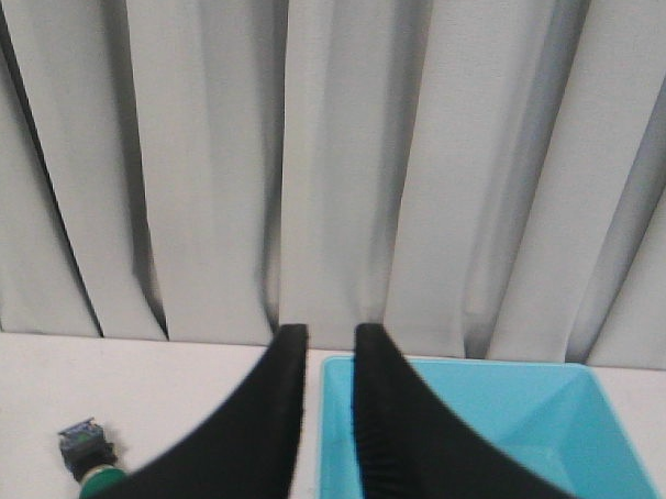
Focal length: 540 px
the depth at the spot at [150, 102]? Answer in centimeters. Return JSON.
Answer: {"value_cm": 45.4}
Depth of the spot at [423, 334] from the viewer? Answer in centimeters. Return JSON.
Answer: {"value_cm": 60.6}
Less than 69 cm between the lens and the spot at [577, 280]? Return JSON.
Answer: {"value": true}
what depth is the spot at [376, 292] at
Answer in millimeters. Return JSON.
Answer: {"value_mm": 594}
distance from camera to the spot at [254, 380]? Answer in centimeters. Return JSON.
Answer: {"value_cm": 8.8}
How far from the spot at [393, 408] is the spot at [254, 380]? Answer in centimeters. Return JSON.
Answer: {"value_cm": 2.3}
